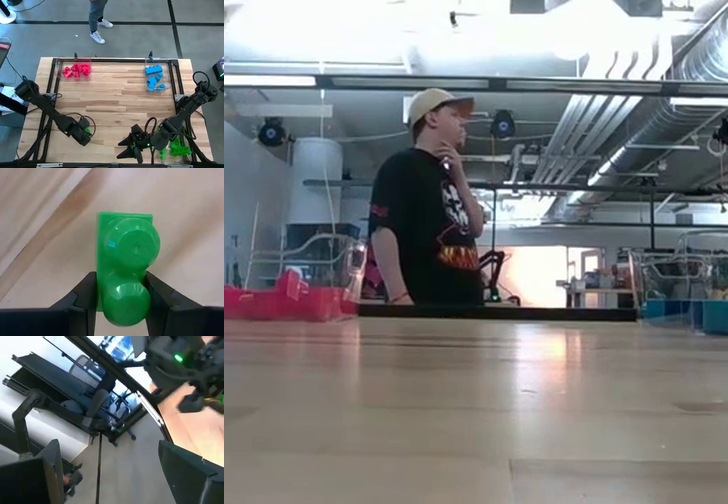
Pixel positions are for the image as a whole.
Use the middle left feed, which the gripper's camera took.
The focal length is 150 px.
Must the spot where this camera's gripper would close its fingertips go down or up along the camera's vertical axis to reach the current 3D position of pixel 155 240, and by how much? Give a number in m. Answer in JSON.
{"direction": "up", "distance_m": 0.025}

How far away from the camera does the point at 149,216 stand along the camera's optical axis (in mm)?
90

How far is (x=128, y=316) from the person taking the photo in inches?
2.95

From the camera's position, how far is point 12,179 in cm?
10.4

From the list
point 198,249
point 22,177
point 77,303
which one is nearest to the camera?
point 77,303

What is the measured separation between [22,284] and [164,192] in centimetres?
14.5

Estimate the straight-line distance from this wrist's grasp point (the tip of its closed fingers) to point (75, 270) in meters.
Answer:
0.043

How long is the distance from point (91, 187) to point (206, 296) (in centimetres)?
17.0

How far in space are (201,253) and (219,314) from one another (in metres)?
0.135

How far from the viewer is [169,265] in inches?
6.04

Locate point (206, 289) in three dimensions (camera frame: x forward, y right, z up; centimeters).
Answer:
(17.3, 10.6, -4.2)

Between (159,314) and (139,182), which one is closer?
(159,314)

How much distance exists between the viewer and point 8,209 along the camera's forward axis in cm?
10.8

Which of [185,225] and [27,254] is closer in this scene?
[27,254]

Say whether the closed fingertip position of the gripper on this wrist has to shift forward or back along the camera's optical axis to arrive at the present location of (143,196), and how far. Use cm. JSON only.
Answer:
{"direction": "forward", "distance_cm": 2.1}

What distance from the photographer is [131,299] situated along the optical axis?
73 millimetres

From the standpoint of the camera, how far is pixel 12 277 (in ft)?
0.393

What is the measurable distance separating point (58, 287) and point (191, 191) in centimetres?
14.8

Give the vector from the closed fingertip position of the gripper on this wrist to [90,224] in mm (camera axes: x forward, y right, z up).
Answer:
(15, -23, 43)

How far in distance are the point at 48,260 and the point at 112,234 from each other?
0.074 metres

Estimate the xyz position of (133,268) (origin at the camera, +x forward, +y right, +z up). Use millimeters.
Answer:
(77, 11, -9)

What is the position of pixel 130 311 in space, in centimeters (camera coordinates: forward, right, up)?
(7.4, 0.9, -2.9)

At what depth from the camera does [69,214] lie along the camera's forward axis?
12.0 centimetres

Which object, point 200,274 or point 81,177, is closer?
point 81,177

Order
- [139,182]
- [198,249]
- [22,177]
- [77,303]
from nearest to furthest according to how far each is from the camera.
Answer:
[77,303] → [22,177] → [139,182] → [198,249]

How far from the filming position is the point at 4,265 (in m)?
0.116
